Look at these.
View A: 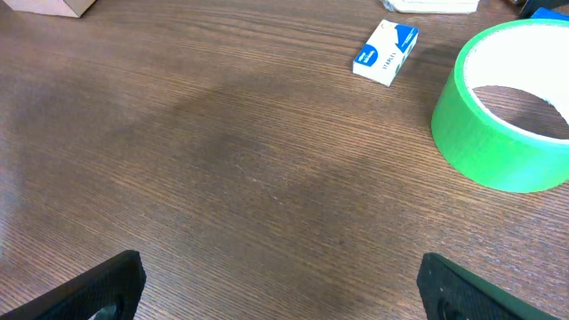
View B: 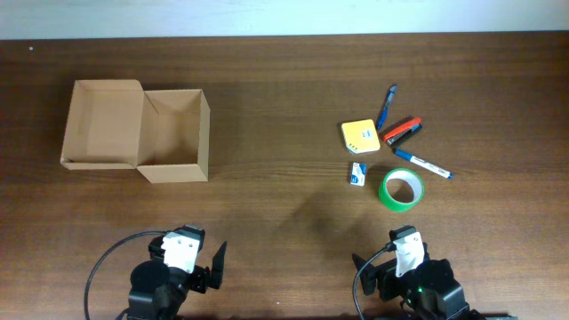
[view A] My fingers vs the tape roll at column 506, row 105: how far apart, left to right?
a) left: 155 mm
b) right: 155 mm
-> b
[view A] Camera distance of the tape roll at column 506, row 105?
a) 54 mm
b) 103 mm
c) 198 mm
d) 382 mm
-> c
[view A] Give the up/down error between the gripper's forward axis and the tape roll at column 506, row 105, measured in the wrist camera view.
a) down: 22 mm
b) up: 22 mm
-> b
